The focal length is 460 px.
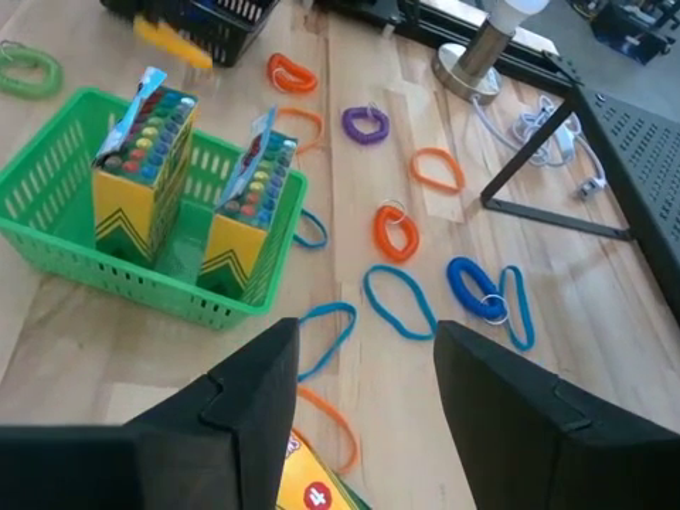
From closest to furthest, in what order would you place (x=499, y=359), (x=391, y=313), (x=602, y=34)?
(x=499, y=359)
(x=391, y=313)
(x=602, y=34)

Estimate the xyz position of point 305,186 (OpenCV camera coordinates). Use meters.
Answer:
(-0.023, -0.045, 0.300)

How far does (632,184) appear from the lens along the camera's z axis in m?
0.31

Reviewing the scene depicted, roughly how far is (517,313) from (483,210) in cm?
11.6

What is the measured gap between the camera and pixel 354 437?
0.28 meters

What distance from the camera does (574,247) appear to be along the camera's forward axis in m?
0.49

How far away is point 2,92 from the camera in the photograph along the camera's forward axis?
32.2 cm

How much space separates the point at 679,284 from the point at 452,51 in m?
0.43

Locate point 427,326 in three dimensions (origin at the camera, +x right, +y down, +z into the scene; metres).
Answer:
(0.067, 0.055, 0.351)

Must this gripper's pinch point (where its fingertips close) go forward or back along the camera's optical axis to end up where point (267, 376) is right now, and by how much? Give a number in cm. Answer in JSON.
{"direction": "back", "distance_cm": 3.6}

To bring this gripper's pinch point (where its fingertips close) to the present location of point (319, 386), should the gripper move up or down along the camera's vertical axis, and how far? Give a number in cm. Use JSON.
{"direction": "down", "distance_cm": 6.4}

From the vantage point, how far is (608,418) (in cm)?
6.2

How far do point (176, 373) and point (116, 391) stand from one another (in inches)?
1.27

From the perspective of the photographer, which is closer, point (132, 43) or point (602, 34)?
point (132, 43)

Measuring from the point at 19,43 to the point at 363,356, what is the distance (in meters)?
0.36

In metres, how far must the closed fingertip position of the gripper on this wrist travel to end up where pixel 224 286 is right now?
0.16

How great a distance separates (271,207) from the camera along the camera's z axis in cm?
22.4

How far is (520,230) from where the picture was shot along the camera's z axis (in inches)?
18.33

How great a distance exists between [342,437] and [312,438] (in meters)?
0.02

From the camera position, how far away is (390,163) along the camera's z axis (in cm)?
44.4

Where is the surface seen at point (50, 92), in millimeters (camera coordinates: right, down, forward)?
(-215, -120, 334)

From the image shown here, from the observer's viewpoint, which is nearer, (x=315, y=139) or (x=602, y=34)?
(x=315, y=139)

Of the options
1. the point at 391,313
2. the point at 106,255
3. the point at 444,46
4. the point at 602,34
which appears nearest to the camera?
the point at 106,255

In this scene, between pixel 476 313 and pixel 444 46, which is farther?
pixel 444 46

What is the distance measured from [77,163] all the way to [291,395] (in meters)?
0.27

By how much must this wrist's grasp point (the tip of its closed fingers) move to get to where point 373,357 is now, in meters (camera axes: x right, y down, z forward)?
(0.014, 0.052, 0.209)

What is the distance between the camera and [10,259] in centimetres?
26.2
